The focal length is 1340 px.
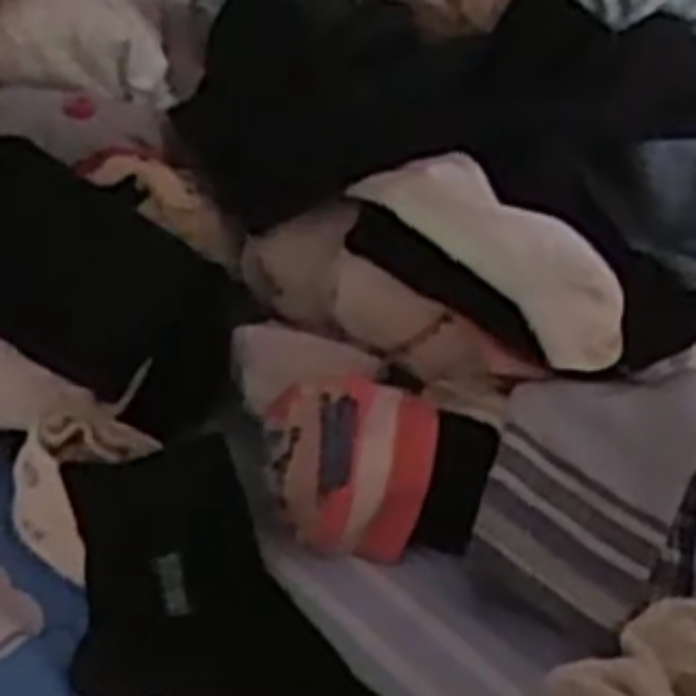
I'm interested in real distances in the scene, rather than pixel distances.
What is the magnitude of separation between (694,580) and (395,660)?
13.3 cm

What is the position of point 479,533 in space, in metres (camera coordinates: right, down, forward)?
(0.055, 0.078, 0.555)

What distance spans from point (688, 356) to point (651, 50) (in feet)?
0.54

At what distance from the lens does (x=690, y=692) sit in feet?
1.65

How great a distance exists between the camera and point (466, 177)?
570 mm

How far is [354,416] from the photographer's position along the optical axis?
56.9 cm

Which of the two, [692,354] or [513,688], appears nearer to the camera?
[513,688]

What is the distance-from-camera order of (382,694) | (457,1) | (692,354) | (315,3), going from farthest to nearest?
1. (457,1)
2. (315,3)
3. (692,354)
4. (382,694)

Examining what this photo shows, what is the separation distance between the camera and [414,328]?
610 millimetres

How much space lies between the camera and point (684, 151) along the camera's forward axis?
0.62 metres

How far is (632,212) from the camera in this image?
610 mm

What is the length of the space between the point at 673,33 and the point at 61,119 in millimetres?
308

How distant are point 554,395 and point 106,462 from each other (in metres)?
0.19

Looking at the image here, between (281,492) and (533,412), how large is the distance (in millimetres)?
114

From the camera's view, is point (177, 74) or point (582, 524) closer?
point (582, 524)

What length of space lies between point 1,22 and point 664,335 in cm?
35.3

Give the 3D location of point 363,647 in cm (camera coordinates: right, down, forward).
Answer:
(0.6, 12.6, 55.9)

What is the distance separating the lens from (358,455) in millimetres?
568

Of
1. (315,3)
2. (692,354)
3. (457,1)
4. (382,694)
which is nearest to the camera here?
(382,694)

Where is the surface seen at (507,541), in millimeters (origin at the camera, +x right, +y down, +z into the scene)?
(67, 81, 552)

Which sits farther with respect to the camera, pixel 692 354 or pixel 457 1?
pixel 457 1

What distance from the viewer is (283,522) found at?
1.924 ft

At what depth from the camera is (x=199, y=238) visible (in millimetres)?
631
